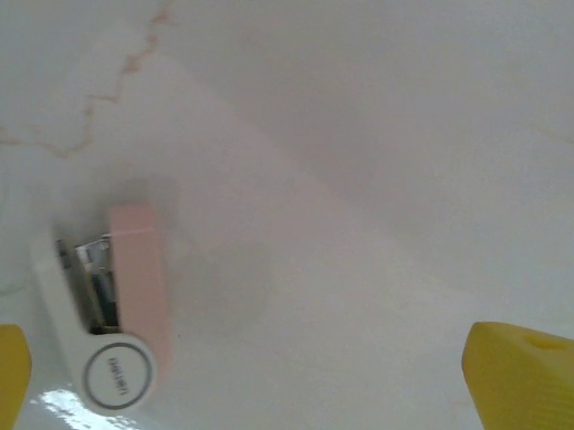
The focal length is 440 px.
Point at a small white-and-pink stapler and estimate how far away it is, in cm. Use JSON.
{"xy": [101, 284], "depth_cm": 14.5}
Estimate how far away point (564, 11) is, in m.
0.220
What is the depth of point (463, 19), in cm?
20.7
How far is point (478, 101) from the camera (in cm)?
20.6
